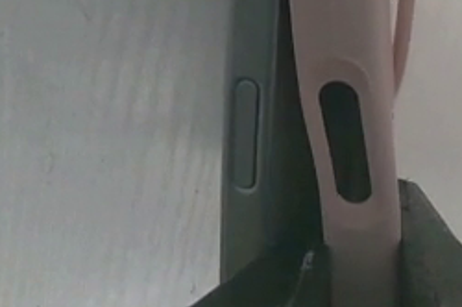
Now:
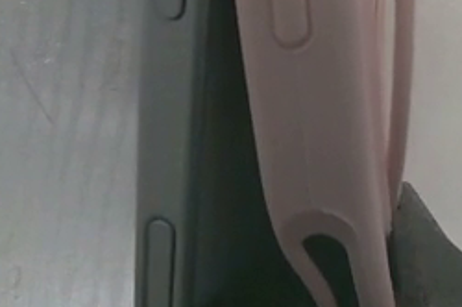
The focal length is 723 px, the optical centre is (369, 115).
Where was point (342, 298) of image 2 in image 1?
moved
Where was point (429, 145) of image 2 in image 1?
[425, 59]
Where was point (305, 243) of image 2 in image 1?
on the gripper
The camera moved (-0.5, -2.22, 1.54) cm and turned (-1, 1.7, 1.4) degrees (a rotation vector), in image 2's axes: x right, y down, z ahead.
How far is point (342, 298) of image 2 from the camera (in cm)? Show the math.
Same point in image 1: it moved, so can't triangulate
Depth by eye ≈ 7.1 cm
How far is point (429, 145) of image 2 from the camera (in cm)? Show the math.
Same point in image 1: (425, 59)
Lens distortion: small
Without the rotation = (425, 59) rotated by (1, -1.7, -1.4) degrees = (402, 45)
Parallax in y = 45 − 145 = -100 px
Pixels from centre = 45 − 115 = -70 px
Depth = (focal length × move down − pixels from centre × move ahead) / parallax = (723 × (-2.22) − (-70) × 1.54) / (-100) = (-1605.06 − (-107.8)) / (-100) = -1497.26 / (-100) = 15.0 cm
